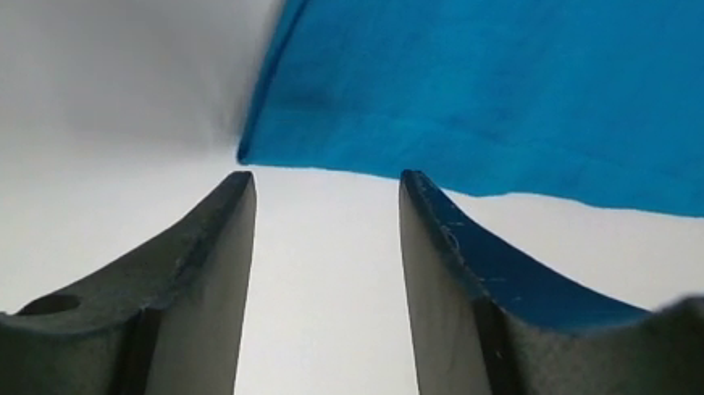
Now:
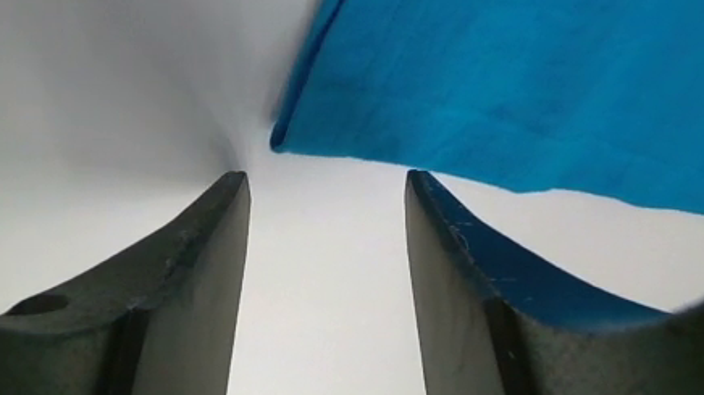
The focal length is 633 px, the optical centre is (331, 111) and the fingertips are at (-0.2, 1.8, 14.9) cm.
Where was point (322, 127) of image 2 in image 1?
[284, 141]
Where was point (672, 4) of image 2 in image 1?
[609, 15]
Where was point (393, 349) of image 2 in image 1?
[377, 347]
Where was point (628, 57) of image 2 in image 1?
[572, 65]
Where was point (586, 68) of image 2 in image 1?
[533, 77]
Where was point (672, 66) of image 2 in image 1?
[615, 73]
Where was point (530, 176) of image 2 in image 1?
[487, 180]
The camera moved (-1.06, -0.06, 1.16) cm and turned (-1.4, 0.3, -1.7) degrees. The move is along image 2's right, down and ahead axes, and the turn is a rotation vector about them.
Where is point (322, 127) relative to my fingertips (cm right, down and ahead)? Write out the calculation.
Same point in image 1: (284, 141)
Lens distortion: small
Without the rotation = (284, 141) rotated by (1.4, -0.3, 1.7) degrees = (280, 124)
Disparity in x = 280 − 322 = -42 px
Pixels from centre = 280 − 331 = -51 px
Depth = (focal length × move right − pixels from centre × move ahead) ÷ disparity = (633 × (-1.06) − (-51) × 1.16) ÷ (-42) = (-670.98 − (-59.16)) ÷ (-42) = -611.82 ÷ (-42) = 14.6 cm
Right of the camera = (x − centre x) × depth ÷ focal length = (322 − 331) × 14.6 ÷ 633 = -0.2 cm
Down from the camera = (y − centre y) × depth ÷ focal length = (127 − 111) × 14.6 ÷ 633 = 0.4 cm
From the fingertips = (right, down, depth) − fingertips = (-0.2, 0.4, 14.6) − (-0.2, 1.8, 14.9) = (0.0, -1.4, -0.3) cm
Between the fingers? maybe
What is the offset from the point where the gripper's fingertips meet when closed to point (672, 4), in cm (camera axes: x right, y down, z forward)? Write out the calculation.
Same point in image 1: (609, 15)
Lens distortion: small
Without the rotation = (609, 15) rotated by (1.4, -0.3, 1.7) degrees = (609, 8)
Disparity in x = 609 − 672 = -63 px
Pixels from centre = 609 − 331 = 278 px
Depth = (focal length × move right − pixels from centre × move ahead) ÷ disparity = (633 × (-1.06) − 278 × 1.16) ÷ (-63) = (-670.98 − 322.48) ÷ (-63) = -993.46 ÷ (-63) = 15.8 cm
Right of the camera = (x − centre x) × depth ÷ focal length = (672 − 331) × 15.8 ÷ 633 = 8.5 cm
Down from the camera = (y − centre y) × depth ÷ focal length = (4 − 111) × 15.8 ÷ 633 = -2.7 cm
From the fingertips = (right, down, depth) − fingertips = (8.5, -2.7, 15.8) − (-0.2, 1.8, 14.9) = (8.7, -4.5, 0.9) cm
Between the fingers? no
